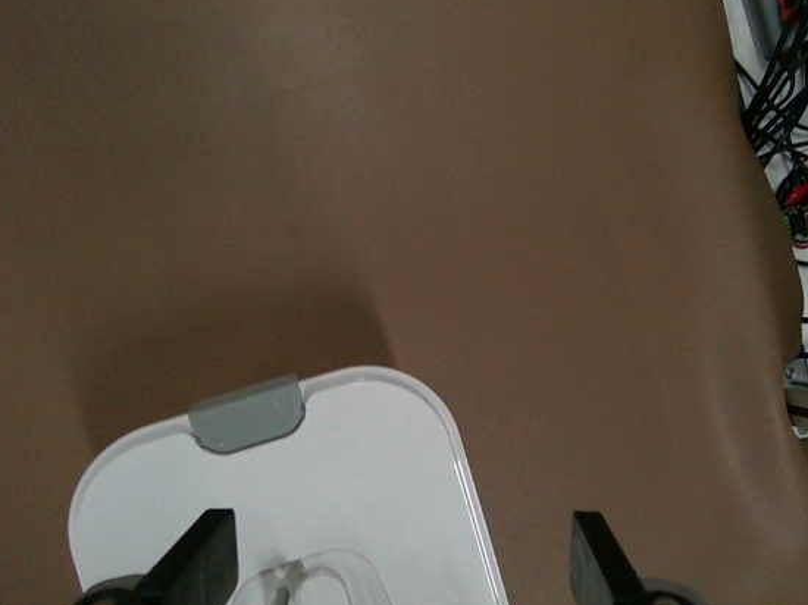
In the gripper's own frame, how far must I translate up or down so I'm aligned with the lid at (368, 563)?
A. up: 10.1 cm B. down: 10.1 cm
B

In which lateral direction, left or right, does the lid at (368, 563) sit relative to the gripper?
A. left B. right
A

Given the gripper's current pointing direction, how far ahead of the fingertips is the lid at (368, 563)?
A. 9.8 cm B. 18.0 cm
B

